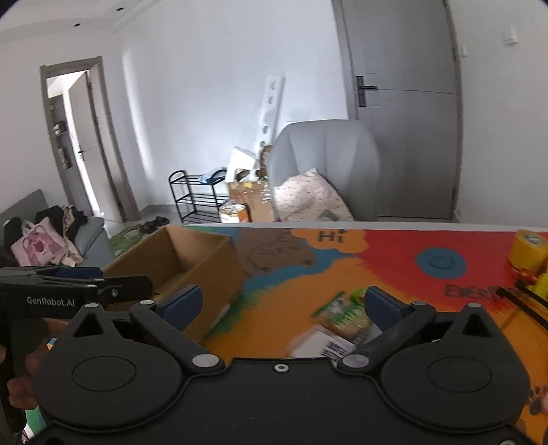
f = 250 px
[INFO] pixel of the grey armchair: [328, 164]
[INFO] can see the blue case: no
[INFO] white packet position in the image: [324, 344]
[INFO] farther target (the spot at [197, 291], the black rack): the black rack
